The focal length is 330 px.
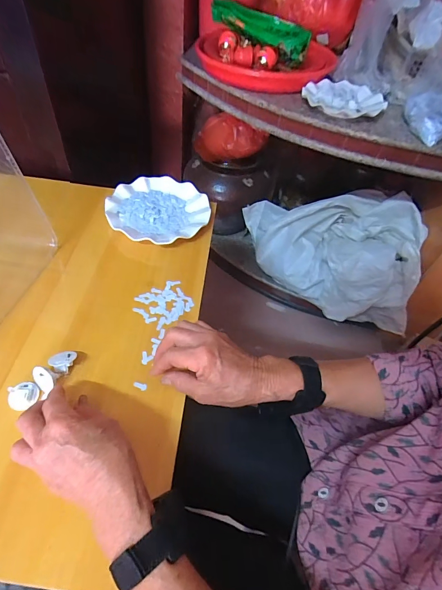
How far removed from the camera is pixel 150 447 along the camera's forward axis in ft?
1.193

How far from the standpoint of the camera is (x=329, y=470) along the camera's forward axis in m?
0.386

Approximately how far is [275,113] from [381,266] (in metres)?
0.476

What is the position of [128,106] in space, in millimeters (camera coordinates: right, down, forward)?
(-287, -574, 1020)

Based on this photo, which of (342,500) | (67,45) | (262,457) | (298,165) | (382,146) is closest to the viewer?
(342,500)

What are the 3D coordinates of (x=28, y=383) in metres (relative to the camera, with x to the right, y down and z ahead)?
(-0.230, 0.106, 0.380)

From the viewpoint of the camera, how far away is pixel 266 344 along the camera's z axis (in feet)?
3.493

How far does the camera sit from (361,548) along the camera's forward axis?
0.291 metres

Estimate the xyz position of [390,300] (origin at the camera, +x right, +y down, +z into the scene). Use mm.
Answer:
(481, 19, 979)

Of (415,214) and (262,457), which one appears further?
(415,214)

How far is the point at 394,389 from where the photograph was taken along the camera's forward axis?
0.371 m

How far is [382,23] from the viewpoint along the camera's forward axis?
29.09 inches

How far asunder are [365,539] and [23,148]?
2.743ft

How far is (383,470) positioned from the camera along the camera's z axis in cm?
31.7

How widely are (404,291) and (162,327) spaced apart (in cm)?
75.0

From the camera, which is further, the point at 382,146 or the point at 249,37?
the point at 249,37

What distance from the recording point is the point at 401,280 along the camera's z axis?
0.947m

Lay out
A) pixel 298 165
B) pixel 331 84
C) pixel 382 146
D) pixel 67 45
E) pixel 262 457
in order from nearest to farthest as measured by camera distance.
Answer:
pixel 262 457
pixel 382 146
pixel 331 84
pixel 67 45
pixel 298 165

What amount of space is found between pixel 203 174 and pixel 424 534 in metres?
1.060

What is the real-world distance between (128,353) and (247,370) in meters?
0.167

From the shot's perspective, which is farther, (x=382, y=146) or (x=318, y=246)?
(x=318, y=246)

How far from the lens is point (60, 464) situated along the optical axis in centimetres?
26.9

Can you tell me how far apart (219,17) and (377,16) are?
408 mm
